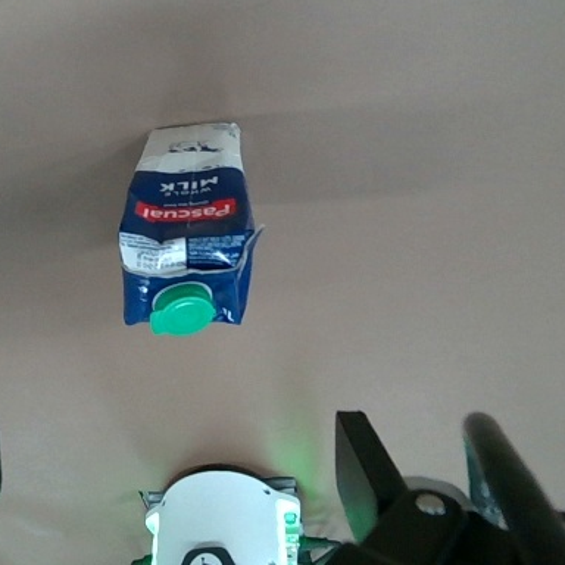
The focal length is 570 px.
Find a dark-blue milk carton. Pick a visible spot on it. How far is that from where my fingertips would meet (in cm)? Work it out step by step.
Where the fingertips would meet: pixel (167, 421), depth ≈ 16.4 cm
Dark-blue milk carton: pixel (187, 227), depth ≈ 30.3 cm
Ahead = object depth - fingertip depth = 30.3 - 16.4 = 13.9 cm
Right of the fingertips ≈ 0.2 cm
Down from the fingertips ≈ -5.3 cm
Distance = √(ahead² + right² + down²) = √(13.9² + 0.2² + (-5.3)²) = 14.9 cm
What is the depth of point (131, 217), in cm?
31.0
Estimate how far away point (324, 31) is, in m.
0.429
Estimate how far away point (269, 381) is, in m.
0.596
